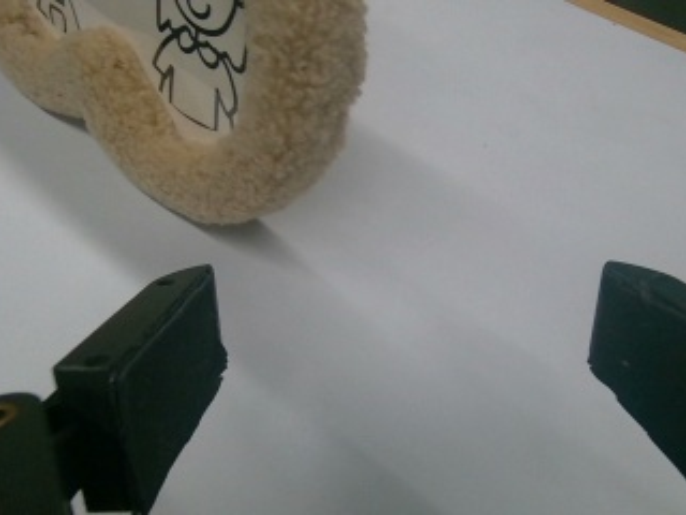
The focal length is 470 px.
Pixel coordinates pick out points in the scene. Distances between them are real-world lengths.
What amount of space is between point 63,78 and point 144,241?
0.072m

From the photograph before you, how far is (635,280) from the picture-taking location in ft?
0.268

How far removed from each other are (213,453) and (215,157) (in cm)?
9.0

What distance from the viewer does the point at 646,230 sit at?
21.8cm

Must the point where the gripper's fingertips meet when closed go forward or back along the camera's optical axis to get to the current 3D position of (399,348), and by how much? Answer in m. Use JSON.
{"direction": "forward", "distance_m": 0.052}

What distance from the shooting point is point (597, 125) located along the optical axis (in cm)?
26.8

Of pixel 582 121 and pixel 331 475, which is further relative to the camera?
pixel 582 121

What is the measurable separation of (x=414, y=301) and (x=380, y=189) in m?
0.059

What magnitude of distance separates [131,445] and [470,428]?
11.4cm

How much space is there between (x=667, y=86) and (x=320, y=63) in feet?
1.017

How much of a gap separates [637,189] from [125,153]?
0.800ft

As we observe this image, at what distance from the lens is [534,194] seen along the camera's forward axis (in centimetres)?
22.3

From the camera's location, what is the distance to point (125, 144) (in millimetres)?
177

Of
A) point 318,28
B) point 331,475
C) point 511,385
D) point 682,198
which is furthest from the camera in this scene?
point 682,198

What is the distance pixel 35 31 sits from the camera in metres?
0.210

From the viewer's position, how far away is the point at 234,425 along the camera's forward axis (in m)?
0.142

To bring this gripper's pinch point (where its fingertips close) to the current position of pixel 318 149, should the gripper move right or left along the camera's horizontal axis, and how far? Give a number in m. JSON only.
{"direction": "left", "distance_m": 0.021}

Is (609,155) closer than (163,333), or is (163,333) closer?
(163,333)

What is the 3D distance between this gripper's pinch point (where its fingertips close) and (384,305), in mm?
63

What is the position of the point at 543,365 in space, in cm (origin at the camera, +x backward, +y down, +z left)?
(-16.7, 4.0, -7.3)

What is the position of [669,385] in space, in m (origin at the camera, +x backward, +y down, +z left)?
(-0.073, 0.021, -0.053)

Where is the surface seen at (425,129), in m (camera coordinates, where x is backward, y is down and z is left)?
(-0.242, -0.067, -0.043)

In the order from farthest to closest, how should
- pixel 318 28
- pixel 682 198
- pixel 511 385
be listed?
1. pixel 682 198
2. pixel 511 385
3. pixel 318 28

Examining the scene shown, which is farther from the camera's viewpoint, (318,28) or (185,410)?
(318,28)

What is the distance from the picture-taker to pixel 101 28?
0.599 ft

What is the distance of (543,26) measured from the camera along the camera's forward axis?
338mm

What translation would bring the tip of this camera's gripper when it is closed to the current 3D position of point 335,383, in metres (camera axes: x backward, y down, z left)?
(-0.041, 0.035, 0.017)
